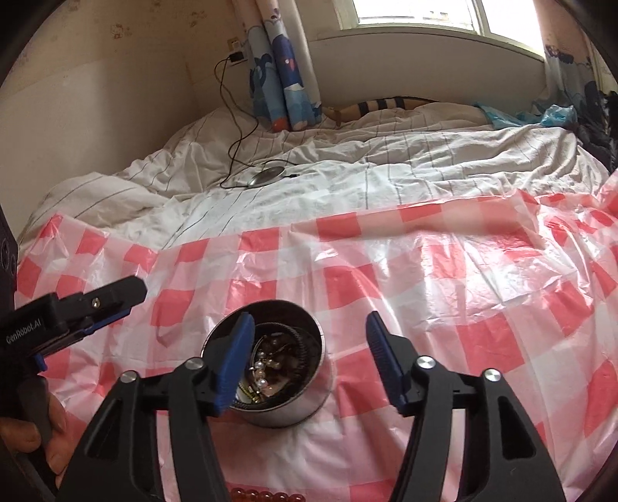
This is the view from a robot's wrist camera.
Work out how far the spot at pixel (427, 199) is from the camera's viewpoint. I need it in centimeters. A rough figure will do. 32 centimeters
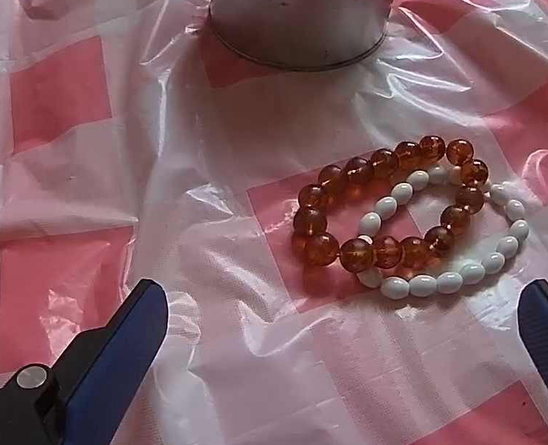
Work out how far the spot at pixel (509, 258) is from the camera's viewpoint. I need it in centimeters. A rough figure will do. 16 centimeters
